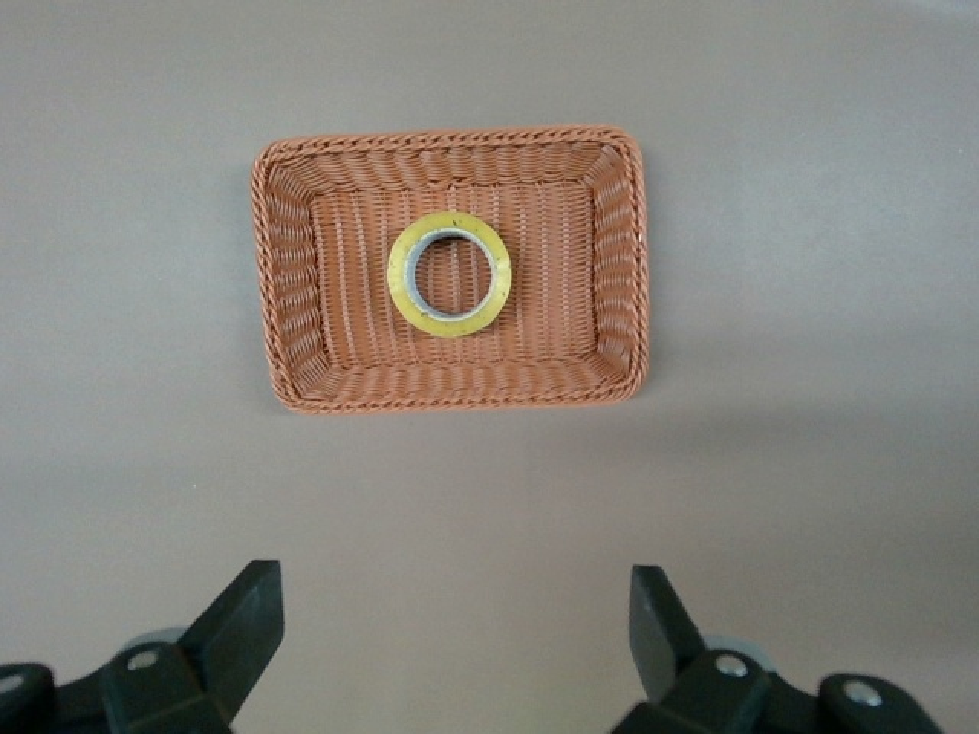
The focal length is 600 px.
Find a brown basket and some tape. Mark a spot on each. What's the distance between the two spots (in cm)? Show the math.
Brown basket: pixel (559, 190), depth ≈ 57.4 cm
Tape: pixel (439, 225), depth ≈ 53.4 cm
Difference in the image plane ≈ 12.0 cm
Depth difference = 57.4 - 53.4 = 4.0 cm
Straight-line distance = sqrt(difference in the image plane^2 + depth difference^2) = sqrt(12.0^2 + 4.0^2) = 12.6 cm
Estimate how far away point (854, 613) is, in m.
0.638
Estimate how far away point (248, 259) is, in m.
0.587
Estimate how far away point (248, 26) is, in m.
0.559
